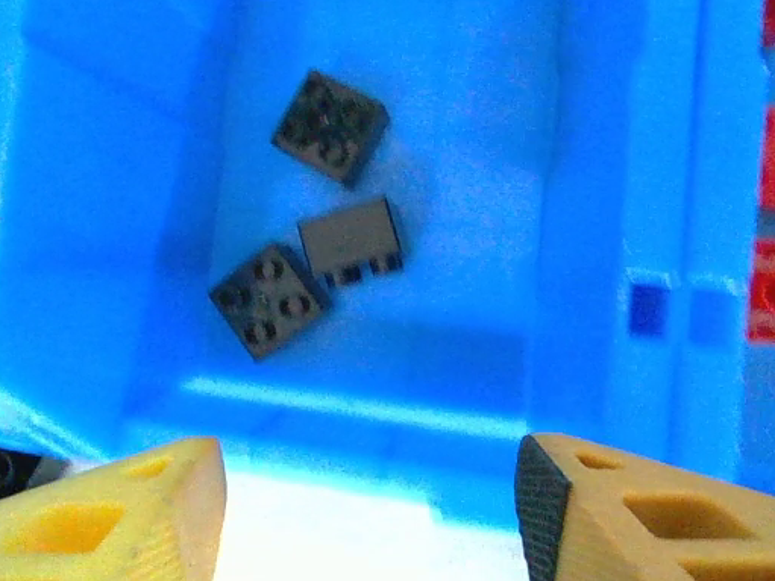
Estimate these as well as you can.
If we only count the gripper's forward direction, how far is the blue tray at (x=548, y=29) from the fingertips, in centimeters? 17 centimetres
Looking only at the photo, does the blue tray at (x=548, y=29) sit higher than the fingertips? yes
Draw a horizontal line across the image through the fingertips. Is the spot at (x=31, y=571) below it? yes
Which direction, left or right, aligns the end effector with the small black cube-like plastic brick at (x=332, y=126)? left
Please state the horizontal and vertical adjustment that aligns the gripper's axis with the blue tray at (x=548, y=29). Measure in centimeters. right by 7 centimetres, then up by 5 centimetres
